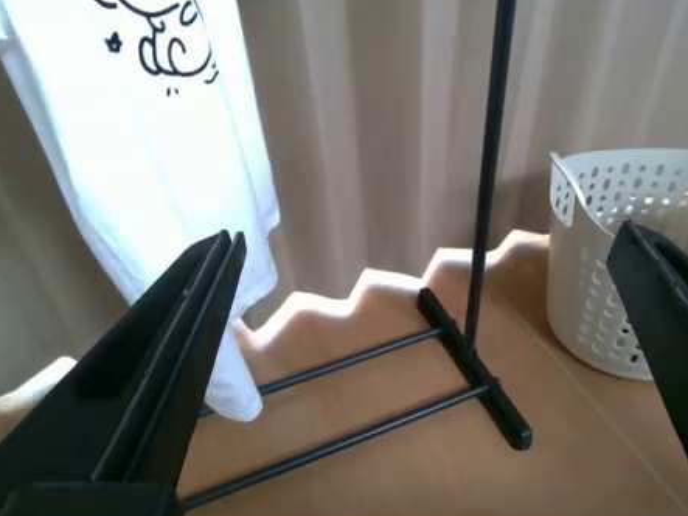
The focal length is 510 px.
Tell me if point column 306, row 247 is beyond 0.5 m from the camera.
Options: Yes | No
Yes
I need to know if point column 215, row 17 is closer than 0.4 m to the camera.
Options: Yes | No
No
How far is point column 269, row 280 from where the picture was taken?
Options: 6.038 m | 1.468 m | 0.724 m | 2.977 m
0.724 m
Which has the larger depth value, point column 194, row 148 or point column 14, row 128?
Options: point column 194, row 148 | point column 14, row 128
point column 14, row 128
